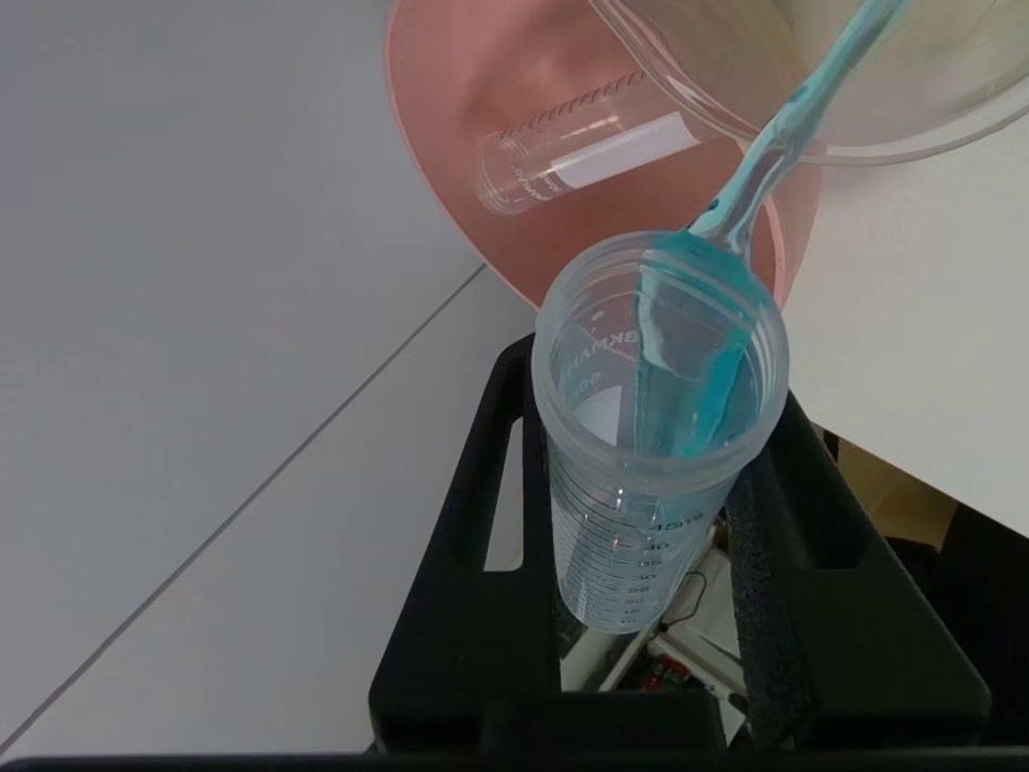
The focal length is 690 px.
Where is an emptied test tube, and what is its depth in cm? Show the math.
Location: (621, 127)
Opposite edges: (572, 99), (603, 179)
Apparent size = sqrt((603 - 572)^2 + (179 - 99)^2) = 86 px
Real size: about 2.7 cm
Depth = focal length * real size / apparent size = 690 * 2.7 / 86 = 21.7 cm
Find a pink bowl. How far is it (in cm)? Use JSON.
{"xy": [492, 60], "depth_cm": 24.0}
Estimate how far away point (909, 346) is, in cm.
27.6
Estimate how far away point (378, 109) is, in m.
0.309
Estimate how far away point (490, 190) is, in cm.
25.4
